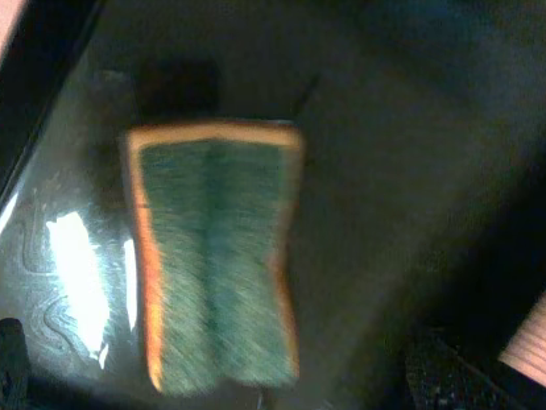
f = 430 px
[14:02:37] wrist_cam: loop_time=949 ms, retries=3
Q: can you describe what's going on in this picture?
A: a blurry close-up looks down at a dark, shiny surface with a bright glare on the left. an item with a fuzzy middle and a contrasting edge lies on it, and dark shapes that may be parts of a gripper show at the sides.
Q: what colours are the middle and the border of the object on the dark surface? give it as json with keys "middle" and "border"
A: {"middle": "green", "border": "orange"}
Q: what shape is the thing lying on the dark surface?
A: roughly rectangular, pinched at the waist
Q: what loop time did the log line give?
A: the loop time was 949 ms.
Q: Say whether the sponge at x=215, y=259 is less than 2cm from the pincer tips. Reply YES or NO.
A: NO
